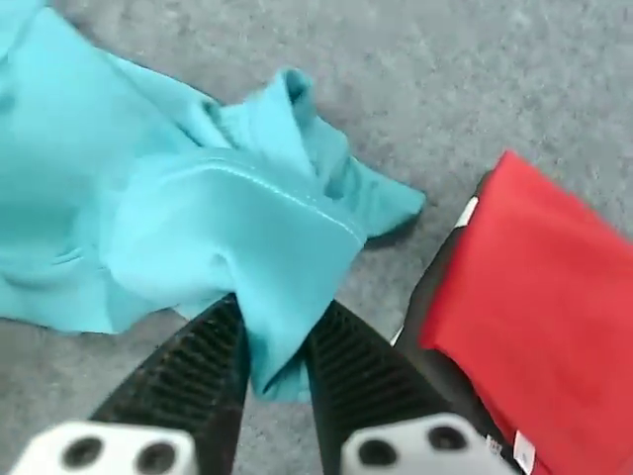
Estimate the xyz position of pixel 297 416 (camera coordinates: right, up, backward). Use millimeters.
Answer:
(-9, -120, -293)

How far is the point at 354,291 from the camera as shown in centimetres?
29.3

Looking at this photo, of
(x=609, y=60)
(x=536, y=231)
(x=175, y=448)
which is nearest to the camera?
(x=175, y=448)

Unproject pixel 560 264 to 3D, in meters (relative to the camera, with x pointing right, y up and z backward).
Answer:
(0.142, -0.019, -0.257)

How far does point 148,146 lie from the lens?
22.5cm

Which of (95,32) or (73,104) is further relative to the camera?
(95,32)

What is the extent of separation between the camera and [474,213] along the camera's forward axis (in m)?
0.27

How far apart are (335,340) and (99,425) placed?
0.174 ft

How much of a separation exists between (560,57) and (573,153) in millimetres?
64

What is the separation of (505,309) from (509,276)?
0.061 feet

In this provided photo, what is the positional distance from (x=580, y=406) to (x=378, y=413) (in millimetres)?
212

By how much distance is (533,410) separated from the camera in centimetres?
23.4

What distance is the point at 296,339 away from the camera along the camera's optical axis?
0.11m

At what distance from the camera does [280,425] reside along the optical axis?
0.961 feet

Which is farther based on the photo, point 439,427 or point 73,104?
point 73,104

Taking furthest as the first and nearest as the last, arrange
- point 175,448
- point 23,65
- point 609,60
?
point 609,60 → point 23,65 → point 175,448

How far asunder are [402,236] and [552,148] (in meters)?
0.12

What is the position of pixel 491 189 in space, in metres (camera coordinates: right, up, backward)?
(0.108, 0.025, -0.269)

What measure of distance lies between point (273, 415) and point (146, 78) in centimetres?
21.6

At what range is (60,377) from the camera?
10.80 inches

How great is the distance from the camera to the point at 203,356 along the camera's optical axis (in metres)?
0.10

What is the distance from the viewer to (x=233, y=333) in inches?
4.33

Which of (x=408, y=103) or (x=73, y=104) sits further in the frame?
(x=408, y=103)
